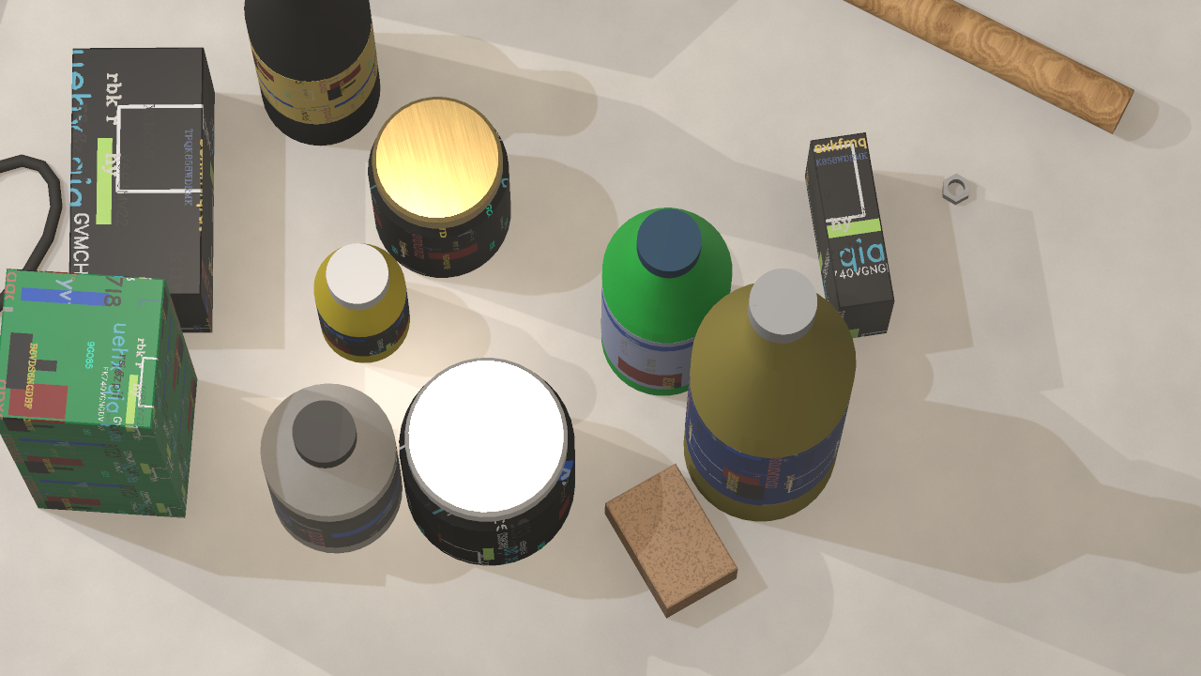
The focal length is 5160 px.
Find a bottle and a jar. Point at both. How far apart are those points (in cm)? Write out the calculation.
Bottle: at (767, 397), depth ≈ 233.9 cm
Jar: at (488, 461), depth ≈ 243.9 cm
Difference across the image ≈ 13.3 cm
Depth difference = 243.9 − 233.9 = 10.0 cm
Distance = √(difference across the image² + depth difference²) = √(13.3² + 10.0²) = 16.6 cm
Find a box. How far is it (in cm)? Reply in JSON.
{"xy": [144, 172], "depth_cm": 250.5}
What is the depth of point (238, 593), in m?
2.538
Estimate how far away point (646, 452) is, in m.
2.555
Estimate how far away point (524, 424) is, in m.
2.443
